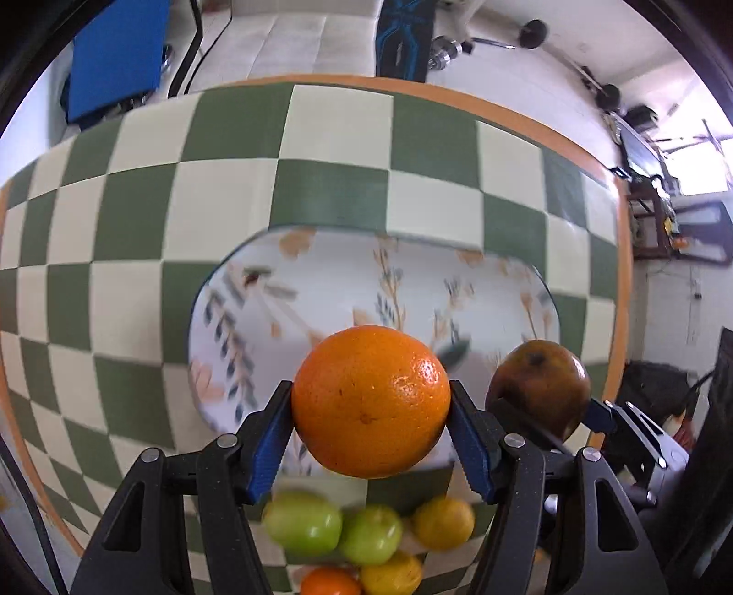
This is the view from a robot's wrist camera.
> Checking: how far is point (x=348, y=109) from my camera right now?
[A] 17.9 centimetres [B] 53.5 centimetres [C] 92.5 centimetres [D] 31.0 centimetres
A
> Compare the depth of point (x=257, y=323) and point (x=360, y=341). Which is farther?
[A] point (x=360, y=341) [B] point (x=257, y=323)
B
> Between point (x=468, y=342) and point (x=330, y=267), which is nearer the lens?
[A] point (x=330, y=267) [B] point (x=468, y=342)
A
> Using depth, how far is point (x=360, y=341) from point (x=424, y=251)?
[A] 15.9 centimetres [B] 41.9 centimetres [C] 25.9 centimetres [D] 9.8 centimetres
D
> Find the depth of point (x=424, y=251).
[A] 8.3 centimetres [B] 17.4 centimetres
B
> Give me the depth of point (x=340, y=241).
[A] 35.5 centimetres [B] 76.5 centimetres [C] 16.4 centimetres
C
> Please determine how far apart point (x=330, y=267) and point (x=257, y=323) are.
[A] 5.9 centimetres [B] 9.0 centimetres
A
